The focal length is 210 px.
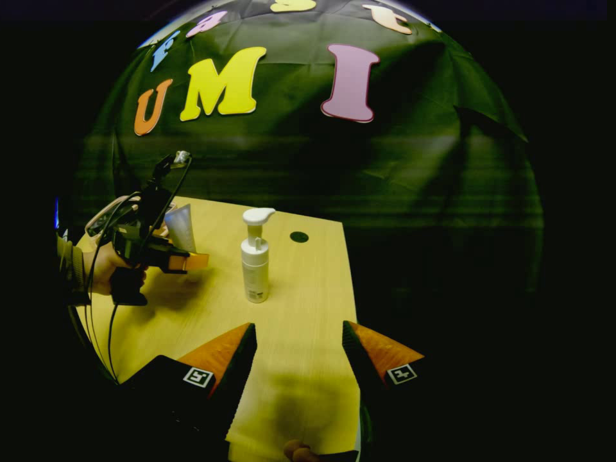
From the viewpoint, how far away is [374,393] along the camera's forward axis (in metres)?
0.063

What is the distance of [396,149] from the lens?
63.9 centimetres

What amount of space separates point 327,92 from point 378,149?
279mm

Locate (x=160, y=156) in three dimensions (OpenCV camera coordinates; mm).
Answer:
(-623, -390, 695)

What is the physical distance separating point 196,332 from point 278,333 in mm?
151

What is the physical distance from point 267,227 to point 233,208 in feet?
0.632

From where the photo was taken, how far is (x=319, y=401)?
0.713 feet

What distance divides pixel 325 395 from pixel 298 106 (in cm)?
83.3

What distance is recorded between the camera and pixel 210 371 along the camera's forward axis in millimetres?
72

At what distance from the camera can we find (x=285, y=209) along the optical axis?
0.791m

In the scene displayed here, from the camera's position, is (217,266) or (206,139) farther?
(206,139)

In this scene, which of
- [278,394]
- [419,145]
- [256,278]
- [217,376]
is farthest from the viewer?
[419,145]

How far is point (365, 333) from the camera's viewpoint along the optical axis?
0.121 metres

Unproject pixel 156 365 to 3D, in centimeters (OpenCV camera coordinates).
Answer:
(-7.2, 7.0, 5.9)

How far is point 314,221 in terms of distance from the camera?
73.3cm

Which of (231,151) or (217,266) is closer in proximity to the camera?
(217,266)

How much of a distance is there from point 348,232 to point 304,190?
0.837 feet

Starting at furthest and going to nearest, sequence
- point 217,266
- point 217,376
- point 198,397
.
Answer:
point 217,266 → point 217,376 → point 198,397

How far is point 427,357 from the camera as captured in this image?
7.6 cm

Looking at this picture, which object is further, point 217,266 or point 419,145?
point 419,145

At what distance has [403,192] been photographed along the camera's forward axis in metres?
0.714

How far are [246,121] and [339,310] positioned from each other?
27.74 inches

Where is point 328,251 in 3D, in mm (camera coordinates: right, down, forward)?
(59, 64, 583)
